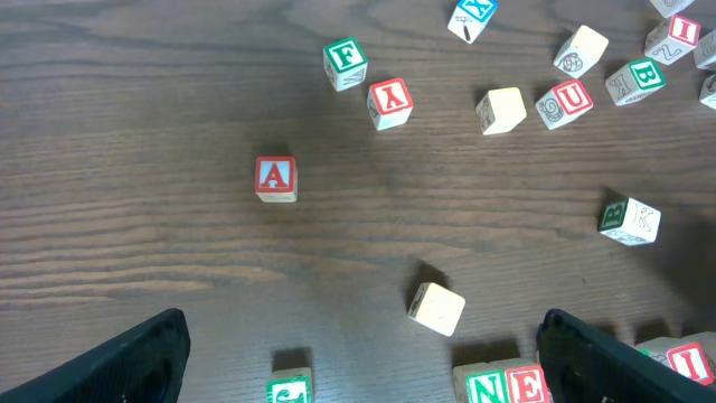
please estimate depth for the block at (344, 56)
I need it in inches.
12.4 inches
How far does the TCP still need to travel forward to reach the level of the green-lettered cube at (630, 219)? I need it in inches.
7.7 inches
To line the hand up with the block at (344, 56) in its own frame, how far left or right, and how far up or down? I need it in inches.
left: 0.6 inches; up: 1.8 inches
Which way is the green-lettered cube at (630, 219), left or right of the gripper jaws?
right
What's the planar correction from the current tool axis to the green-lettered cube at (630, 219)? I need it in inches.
right: 9.0 inches; down: 2.9 inches
